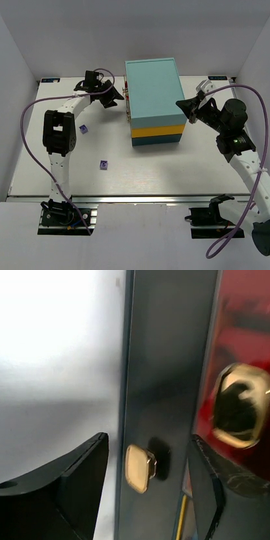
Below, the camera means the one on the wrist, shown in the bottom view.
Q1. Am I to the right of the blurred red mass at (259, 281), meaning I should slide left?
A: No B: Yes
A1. A

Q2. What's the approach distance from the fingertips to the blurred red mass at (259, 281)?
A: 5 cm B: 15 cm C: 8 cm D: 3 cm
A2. A

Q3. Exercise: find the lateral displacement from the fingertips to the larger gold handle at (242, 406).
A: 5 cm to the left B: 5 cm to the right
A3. B

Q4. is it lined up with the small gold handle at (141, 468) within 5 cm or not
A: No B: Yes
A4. A

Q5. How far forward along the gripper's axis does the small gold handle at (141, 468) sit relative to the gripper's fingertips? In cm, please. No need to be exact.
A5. 1 cm

